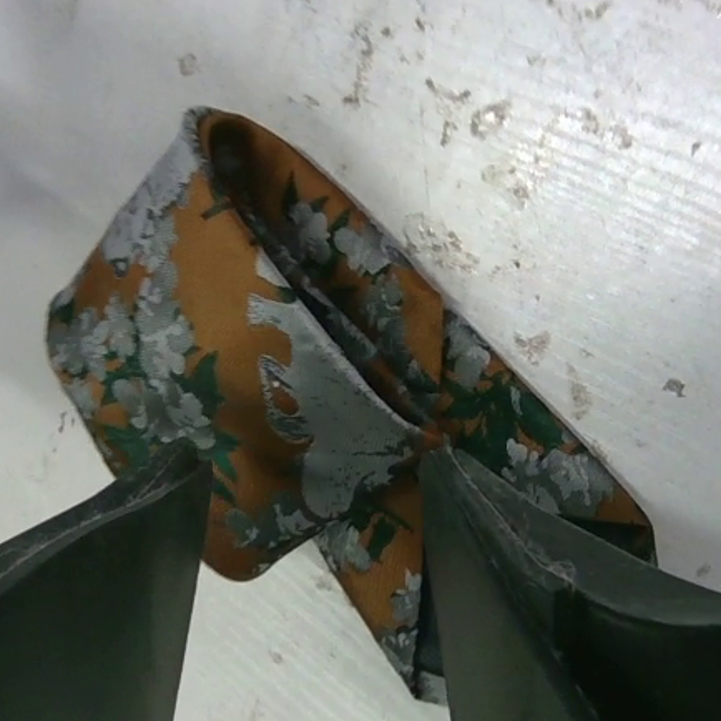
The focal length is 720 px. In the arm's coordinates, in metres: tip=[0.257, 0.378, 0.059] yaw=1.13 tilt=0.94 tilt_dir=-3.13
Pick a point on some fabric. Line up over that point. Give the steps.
Fabric: pixel (255, 336)
Where the gripper would land: (332, 451)
Offset right in the picture ≈ -0.013 m
Offset up in the picture ≈ 0.025 m
Picture right, in the arm's axes = (cos(yaw), sin(yaw)) = (cos(1.13), sin(1.13)) = (0.427, 0.904)
Picture up, in the arm's axes = (-sin(yaw), cos(yaw)) = (-0.904, 0.427)
Move = offset right × picture right + offset up × picture up = -0.013 × (0.427, 0.904) + 0.025 × (-0.904, 0.427) = (-0.028, -0.001) m
Goal = tip + move = (0.257, 0.378) + (-0.028, -0.001) = (0.229, 0.377) m
Length of the move = √((-0.028)² + (-0.001)²) = 0.028 m
Already lined up (within 0.02 m)? 0.028 ≥ 0.02, so no
